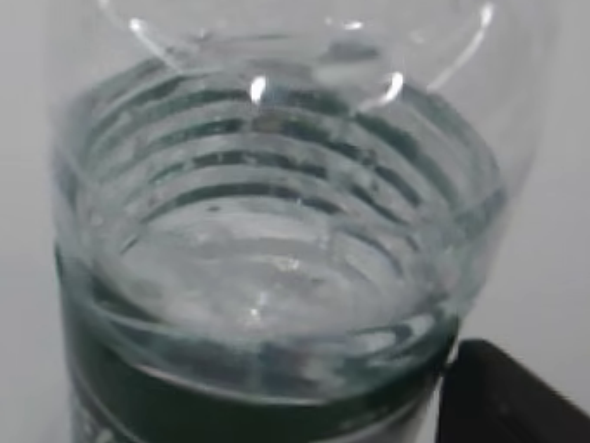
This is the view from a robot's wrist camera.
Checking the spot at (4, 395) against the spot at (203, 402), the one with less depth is the spot at (203, 402).
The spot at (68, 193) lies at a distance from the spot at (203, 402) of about 14.6 centimeters.
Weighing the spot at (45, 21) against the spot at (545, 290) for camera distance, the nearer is the spot at (545, 290).
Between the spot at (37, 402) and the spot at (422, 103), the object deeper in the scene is the spot at (422, 103).
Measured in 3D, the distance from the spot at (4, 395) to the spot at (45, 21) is 16.1 centimeters.
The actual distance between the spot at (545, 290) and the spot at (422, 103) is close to 8.4 centimeters.
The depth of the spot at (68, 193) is 23.3 centimeters.
